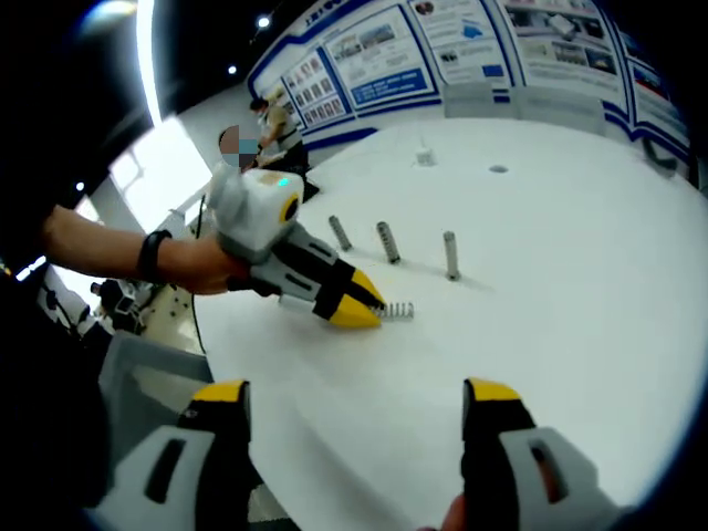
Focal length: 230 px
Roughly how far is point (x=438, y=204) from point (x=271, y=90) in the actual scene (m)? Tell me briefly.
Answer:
distance from point (x=438, y=204) to point (x=271, y=90) is roughly 4.198 m
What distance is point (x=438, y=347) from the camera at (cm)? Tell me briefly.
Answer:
From the lens, point (x=438, y=347) is about 19.0 cm away.
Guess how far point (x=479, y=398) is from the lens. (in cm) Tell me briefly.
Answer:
In camera coordinates, point (x=479, y=398) has a depth of 7.6 cm.
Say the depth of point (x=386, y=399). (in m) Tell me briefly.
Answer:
Point (x=386, y=399) lies at roughly 0.174 m from the camera.
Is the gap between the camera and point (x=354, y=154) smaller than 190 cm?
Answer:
Yes
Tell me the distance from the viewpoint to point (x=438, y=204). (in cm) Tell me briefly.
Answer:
Relative to the camera, point (x=438, y=204) sits at a depth of 34.7 cm.
